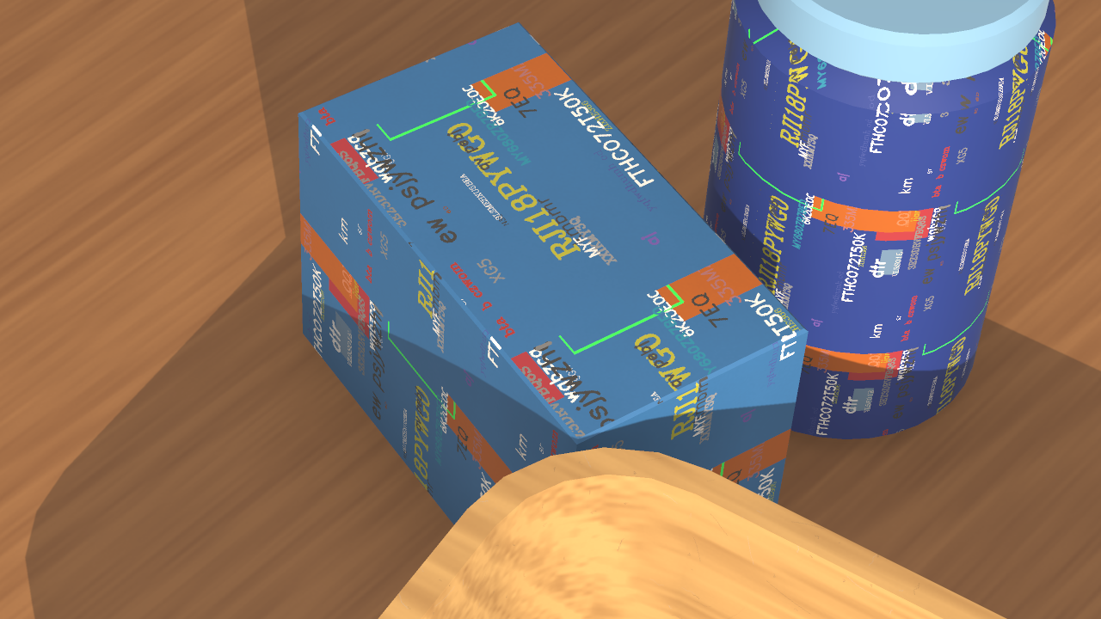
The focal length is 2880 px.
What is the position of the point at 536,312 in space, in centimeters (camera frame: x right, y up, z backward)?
(-0.3, -0.1, -66.0)

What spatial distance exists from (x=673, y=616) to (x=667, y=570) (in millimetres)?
16

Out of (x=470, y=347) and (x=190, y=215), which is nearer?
(x=470, y=347)

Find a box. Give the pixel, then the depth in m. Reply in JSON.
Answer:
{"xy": [529, 282], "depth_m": 0.666}

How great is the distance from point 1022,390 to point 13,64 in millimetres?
300

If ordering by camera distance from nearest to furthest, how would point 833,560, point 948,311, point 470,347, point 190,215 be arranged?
point 833,560 < point 470,347 < point 948,311 < point 190,215

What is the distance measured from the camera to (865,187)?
671 millimetres

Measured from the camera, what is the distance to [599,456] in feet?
2.06

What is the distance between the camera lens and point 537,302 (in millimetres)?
662

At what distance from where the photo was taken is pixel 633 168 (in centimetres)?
69.2

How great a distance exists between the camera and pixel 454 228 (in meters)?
0.68

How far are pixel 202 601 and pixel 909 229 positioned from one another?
7.62 inches

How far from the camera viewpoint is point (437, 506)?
72.5 cm

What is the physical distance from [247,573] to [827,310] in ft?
0.51

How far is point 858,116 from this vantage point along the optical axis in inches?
25.78

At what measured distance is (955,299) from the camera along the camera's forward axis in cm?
71.0

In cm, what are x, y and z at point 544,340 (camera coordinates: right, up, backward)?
(-0.1, -0.7, -65.4)
